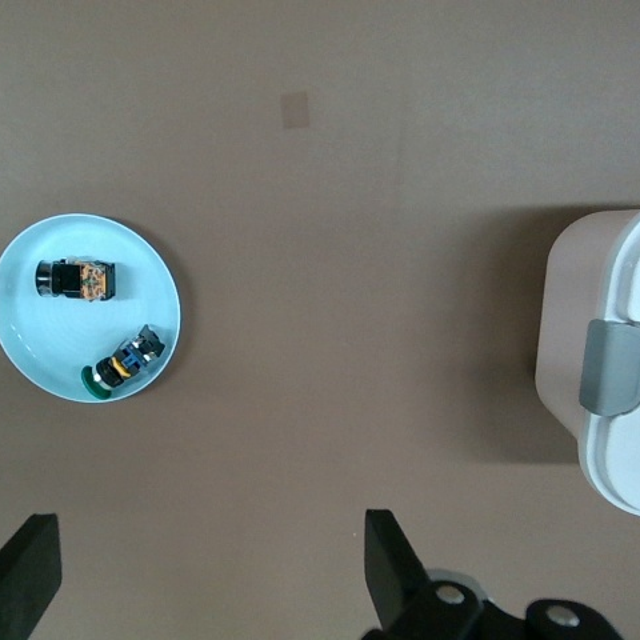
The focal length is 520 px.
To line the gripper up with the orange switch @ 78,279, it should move 146 mm left and 77 mm up.
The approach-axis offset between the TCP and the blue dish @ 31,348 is 356 mm.
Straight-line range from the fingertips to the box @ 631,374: 320 mm.
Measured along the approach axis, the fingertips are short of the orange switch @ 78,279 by 316 mm.
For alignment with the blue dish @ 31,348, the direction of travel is left.
